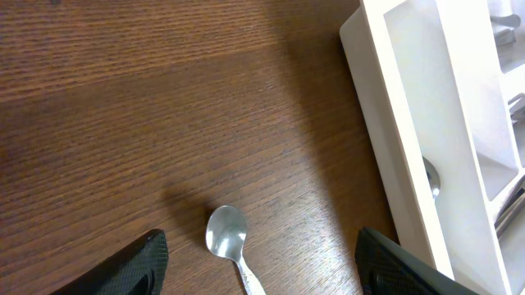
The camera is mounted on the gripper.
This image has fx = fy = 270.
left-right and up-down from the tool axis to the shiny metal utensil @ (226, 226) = 22 mm to the left and 46 mm down.
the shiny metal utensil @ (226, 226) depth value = 167 mm.
